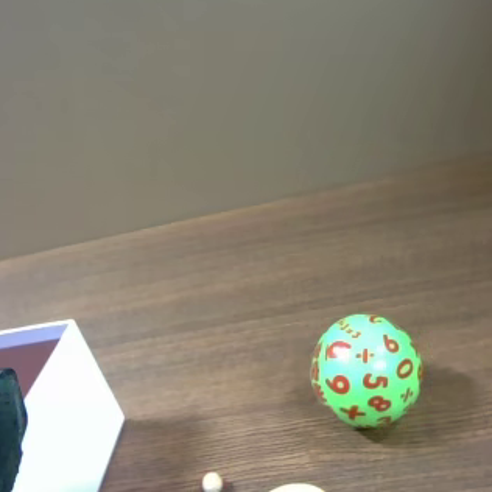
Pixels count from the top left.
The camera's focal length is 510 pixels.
To pick up the green ball, how wide is it across, in cm?
=> 6.1 centimeters
